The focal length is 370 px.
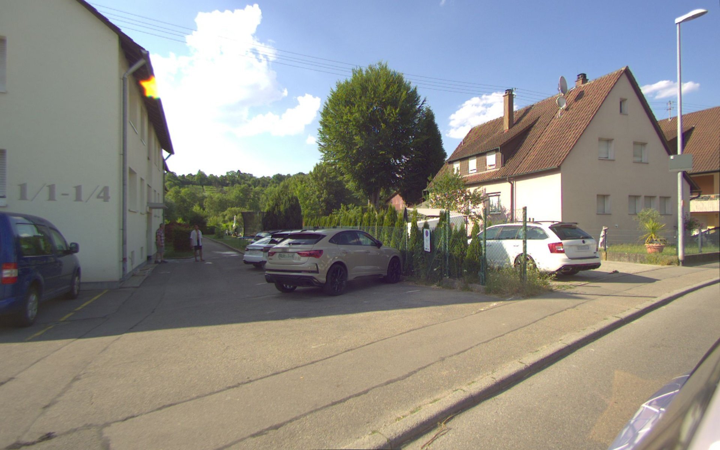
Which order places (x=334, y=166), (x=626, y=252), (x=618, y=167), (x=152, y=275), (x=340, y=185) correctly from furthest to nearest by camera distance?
(x=340, y=185)
(x=334, y=166)
(x=618, y=167)
(x=626, y=252)
(x=152, y=275)

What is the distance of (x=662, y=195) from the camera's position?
20770 mm

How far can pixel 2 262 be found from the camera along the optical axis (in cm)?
557

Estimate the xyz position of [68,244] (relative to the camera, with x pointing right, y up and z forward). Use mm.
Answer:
(-6295, -505, 8164)

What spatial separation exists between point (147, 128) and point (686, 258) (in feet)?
69.5

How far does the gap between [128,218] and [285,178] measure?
194 ft

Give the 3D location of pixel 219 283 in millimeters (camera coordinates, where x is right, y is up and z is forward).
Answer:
(-4114, -1840, 11308)

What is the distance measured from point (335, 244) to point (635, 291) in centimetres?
644

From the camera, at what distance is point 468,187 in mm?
22326

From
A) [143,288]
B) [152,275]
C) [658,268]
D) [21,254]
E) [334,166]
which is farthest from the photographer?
[334,166]

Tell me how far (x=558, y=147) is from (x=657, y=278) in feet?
39.3

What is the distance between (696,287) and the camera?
8.44m

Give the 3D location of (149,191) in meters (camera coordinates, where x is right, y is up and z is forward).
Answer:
(-9.97, 1.38, 18.08)

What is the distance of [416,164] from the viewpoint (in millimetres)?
43201

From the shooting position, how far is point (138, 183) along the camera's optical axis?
13891 millimetres

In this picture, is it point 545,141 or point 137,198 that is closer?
point 137,198

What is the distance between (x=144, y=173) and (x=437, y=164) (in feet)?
108

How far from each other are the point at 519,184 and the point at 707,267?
1033cm

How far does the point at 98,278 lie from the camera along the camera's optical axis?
9.89 m

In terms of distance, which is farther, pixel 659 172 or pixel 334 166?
pixel 334 166

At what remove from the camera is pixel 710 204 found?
91.1ft

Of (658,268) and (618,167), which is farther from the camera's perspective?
(618,167)

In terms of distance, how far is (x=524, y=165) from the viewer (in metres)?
21.1
